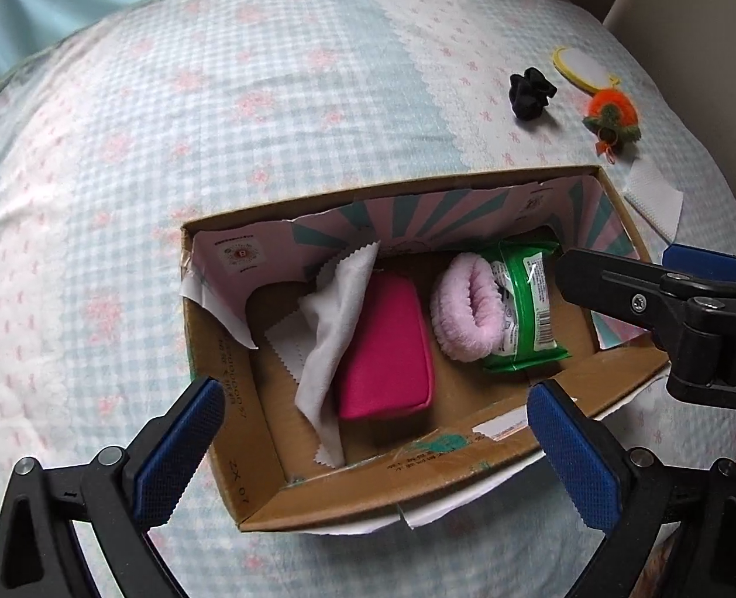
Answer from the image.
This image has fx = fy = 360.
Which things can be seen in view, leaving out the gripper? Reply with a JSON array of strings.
["cardboard box", "grey cloth", "bright pink case", "fluffy pink ring", "green packet", "black crumpled item", "yellow-rimmed oval item", "orange and green fuzzy item", "white cloth piece", "patterned bedspread"]
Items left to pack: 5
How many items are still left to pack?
5 items
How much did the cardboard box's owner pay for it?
The photo can't tell us what was paid for the box.
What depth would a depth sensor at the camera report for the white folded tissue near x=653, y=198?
approximately 346 millimeters
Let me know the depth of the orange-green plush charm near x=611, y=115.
approximately 333 millimeters
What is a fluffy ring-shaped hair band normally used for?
It is normally used for holding hair back or tying it up.
